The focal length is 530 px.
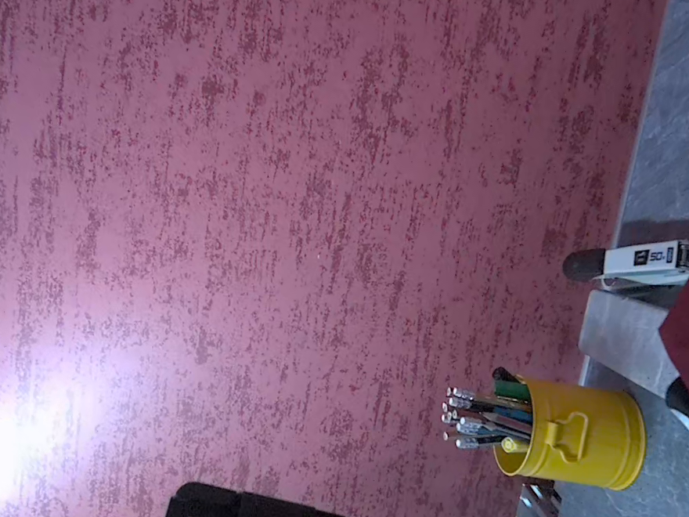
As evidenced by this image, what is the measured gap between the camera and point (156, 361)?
2.131 feet

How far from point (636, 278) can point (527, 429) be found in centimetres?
17.2

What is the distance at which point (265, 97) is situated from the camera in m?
0.627

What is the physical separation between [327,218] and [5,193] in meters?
0.358

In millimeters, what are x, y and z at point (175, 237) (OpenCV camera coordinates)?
(-195, -21, 637)

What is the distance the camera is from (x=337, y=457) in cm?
67.5

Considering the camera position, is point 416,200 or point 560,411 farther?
point 416,200

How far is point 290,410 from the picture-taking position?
665mm

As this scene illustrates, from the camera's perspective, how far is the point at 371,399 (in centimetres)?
67.0

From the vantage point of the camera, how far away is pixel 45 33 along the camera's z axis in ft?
1.993

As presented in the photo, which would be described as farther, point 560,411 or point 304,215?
point 304,215

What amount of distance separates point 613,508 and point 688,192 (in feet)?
0.971

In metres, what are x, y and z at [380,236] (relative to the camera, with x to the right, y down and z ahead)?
(0.046, -0.023, 0.650)

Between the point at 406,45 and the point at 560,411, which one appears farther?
the point at 406,45

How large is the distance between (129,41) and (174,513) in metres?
0.560

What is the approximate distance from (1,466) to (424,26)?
0.704 meters

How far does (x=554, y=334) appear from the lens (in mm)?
675

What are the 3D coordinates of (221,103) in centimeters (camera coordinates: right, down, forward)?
(-13.6, -16.2, 62.5)

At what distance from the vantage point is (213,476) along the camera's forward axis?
2.195 ft

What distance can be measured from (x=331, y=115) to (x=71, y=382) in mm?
429

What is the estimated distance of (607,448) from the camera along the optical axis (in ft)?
1.511
